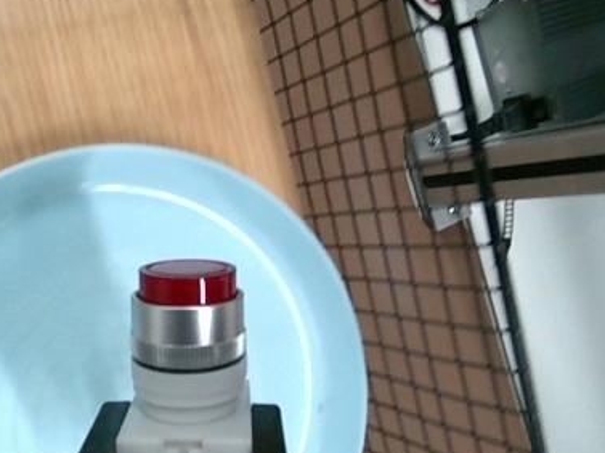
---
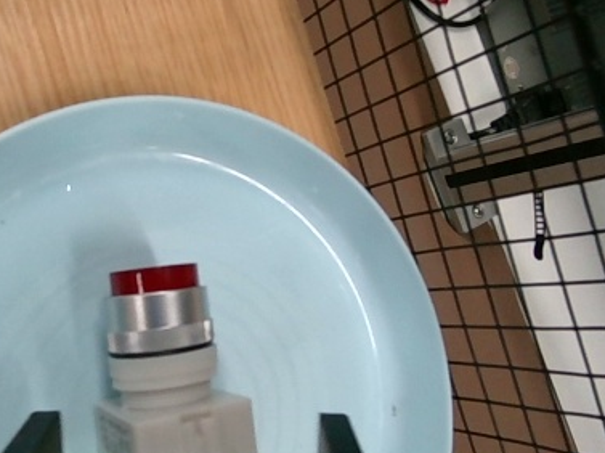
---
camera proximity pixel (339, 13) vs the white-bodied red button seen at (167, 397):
white-bodied red button seen at (167, 397)
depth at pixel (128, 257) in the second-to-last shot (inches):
8
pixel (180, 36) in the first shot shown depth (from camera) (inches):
9
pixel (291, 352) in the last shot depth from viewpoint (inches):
8
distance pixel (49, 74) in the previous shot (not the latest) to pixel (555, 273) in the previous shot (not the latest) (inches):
20
